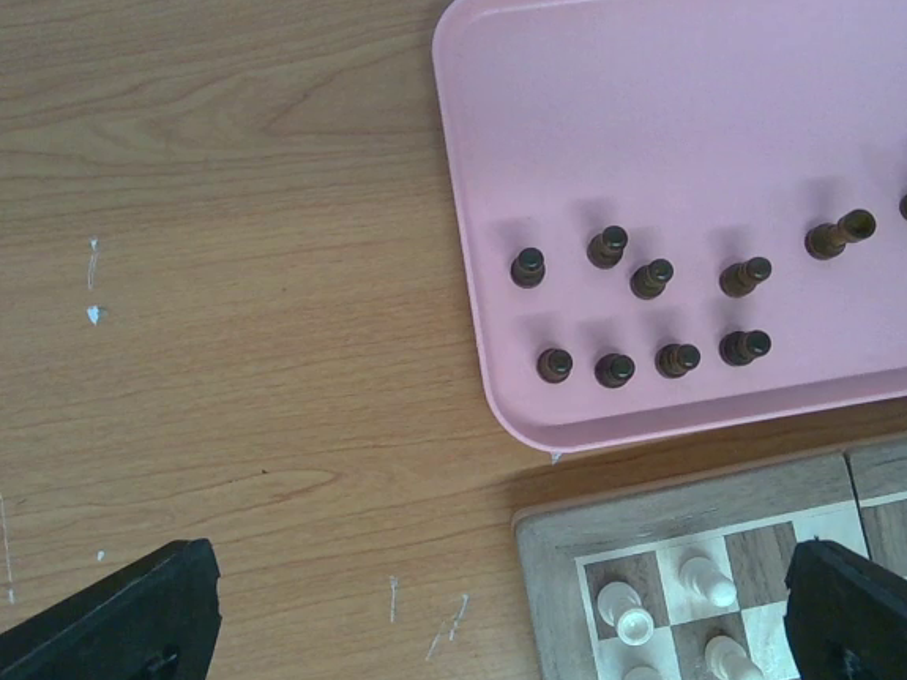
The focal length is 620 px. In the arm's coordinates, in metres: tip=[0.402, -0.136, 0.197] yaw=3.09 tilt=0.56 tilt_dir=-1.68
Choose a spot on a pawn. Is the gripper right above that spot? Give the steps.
Pawn: at (727, 660)
Where the gripper would land: (486, 486)
Error right in the picture ~ 0.093 m
Error up in the picture ~ -0.064 m
Picture right, in the arm's axes = (cos(yaw), sin(yaw)) = (cos(3.09), sin(3.09)) = (-0.999, 0.052)
Picture up, in the arm's axes = (-sin(yaw), cos(yaw)) = (-0.052, -0.999)
Move = error right * picture right + error up * picture up = 0.093 * (-0.999, 0.052) + (-0.064) * (-0.052, -0.999) = (-0.090, 0.069) m
New position = tip + move = (0.402, -0.136) + (-0.090, 0.069) = (0.312, -0.067) m
Distance to move = sqrt((-0.090)**2 + 0.069**2) = 0.113 m
Lined up (within 0.02 m)? 0.113 >= 0.02, so no
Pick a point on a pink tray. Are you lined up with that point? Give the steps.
Pink tray: at (716, 115)
Where the gripper would land: (486, 486)
Error right in the picture ~ 0.110 m
Error up in the picture ~ 0.175 m
Picture right, in the arm's axes = (cos(yaw), sin(yaw)) = (cos(3.09), sin(3.09)) = (-0.999, 0.052)
Picture up, in the arm's axes = (-sin(yaw), cos(yaw)) = (-0.052, -0.999)
Move = error right * picture right + error up * picture up = 0.110 * (-0.999, 0.052) + 0.175 * (-0.052, -0.999) = (-0.119, -0.169) m
New position = tip + move = (0.402, -0.136) + (-0.119, -0.169) = (0.283, -0.305) m
Distance to move = sqrt((-0.119)**2 + (-0.169)**2) = 0.207 m
Lined up (within 0.02 m)? 0.207 >= 0.02, so no
